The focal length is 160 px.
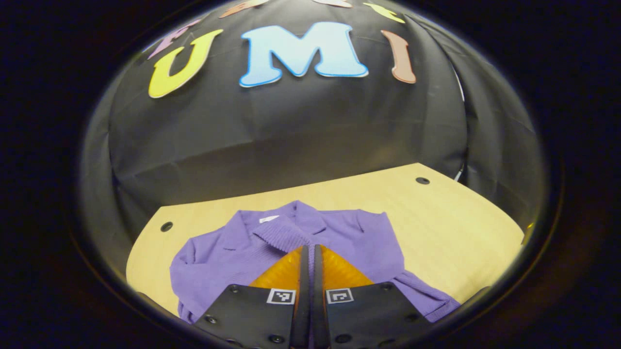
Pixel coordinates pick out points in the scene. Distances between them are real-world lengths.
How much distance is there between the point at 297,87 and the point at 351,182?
1.278ft

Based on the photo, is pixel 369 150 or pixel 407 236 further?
pixel 369 150

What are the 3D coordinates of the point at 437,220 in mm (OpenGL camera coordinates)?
(315, -119, -272)

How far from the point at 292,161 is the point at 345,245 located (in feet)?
1.116

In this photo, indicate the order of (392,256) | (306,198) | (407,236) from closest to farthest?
(392,256) → (407,236) → (306,198)

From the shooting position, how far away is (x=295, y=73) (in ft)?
1.156

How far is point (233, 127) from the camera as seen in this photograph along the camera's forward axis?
424 millimetres

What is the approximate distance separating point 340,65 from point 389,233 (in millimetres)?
540

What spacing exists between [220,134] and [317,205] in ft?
1.303

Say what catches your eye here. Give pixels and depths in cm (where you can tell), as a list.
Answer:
- sleeve [279,236]
- purple collared garment [368,237]: 27.4 cm

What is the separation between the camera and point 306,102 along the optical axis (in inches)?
15.93

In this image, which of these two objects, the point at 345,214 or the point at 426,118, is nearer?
the point at 345,214

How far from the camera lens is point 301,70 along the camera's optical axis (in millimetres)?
349

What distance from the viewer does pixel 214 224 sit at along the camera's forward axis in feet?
1.225

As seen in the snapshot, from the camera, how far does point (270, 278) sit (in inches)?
3.05

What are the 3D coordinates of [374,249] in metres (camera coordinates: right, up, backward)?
(0.119, -0.150, -0.240)

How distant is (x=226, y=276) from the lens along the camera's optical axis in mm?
203

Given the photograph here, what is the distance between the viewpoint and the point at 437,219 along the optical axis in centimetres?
27.5
